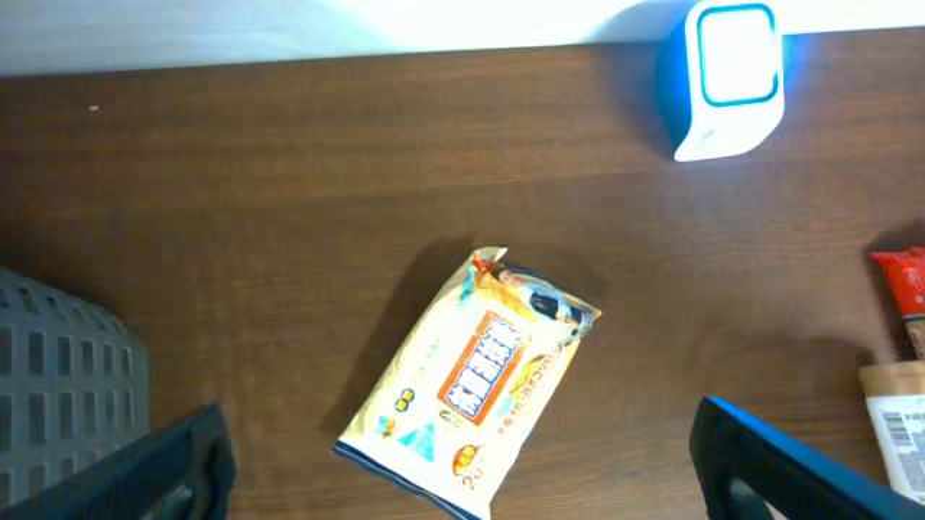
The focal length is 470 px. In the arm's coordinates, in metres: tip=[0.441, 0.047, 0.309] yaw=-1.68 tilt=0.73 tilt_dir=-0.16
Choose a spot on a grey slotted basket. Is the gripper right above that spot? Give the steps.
Grey slotted basket: pixel (72, 354)
Going straight down, the gripper lands at: (446, 399)
Gap right in the picture ≈ -0.245 m
Gap up in the picture ≈ 0.026 m
Picture right, in the arm's axes = (cos(yaw), sin(yaw)) = (cos(-1.68), sin(-1.68)) = (-0.109, -0.994)
Picture up, in the arm's axes = (-sin(yaw), cos(yaw)) = (0.994, -0.109)
Move = gap right × picture right + gap up × picture up = -0.245 × (-0.109, -0.994) + 0.026 × (0.994, -0.109) = (0.053, 0.241) m
Target = tip + move = (0.441, 0.047) + (0.053, 0.241) = (0.494, 0.288) m
Distance to move = √(0.053² + 0.241²) = 0.247 m
Lined up (within 0.02 m)? 0.247 ≥ 0.02, so no
